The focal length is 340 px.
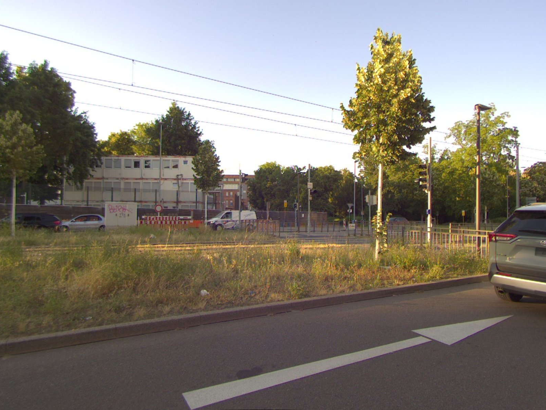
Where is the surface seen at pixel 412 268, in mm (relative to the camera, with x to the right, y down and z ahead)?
(3086, 1361, 7561)

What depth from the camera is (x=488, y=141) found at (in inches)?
2436

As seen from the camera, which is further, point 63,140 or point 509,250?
point 63,140

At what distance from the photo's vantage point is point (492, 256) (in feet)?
17.3

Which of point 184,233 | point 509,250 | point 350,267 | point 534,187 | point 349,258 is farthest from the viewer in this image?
point 534,187

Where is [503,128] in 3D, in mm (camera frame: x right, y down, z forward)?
(41702, -13252, 62238)

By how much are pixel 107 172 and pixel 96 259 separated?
40.2 m

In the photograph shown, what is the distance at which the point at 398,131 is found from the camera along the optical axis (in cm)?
934

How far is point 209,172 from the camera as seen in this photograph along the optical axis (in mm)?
21215

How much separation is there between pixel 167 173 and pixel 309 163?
3583 cm

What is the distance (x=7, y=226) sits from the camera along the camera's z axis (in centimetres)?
1563

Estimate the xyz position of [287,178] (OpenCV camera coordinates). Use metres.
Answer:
(3.13, -5.42, 72.09)

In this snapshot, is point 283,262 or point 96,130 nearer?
point 283,262

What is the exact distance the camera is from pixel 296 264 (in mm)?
7783

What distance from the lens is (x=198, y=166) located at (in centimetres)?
2061

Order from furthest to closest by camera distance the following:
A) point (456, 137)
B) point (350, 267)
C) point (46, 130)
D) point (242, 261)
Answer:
point (456, 137) > point (46, 130) > point (350, 267) > point (242, 261)

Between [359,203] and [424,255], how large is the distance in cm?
7282

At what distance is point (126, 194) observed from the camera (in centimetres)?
4221

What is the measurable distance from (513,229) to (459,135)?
76.3m

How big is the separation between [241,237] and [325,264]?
36.0 feet

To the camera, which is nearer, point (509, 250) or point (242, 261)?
point (509, 250)

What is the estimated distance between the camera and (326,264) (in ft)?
23.5

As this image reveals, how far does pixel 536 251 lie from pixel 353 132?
5.62 metres
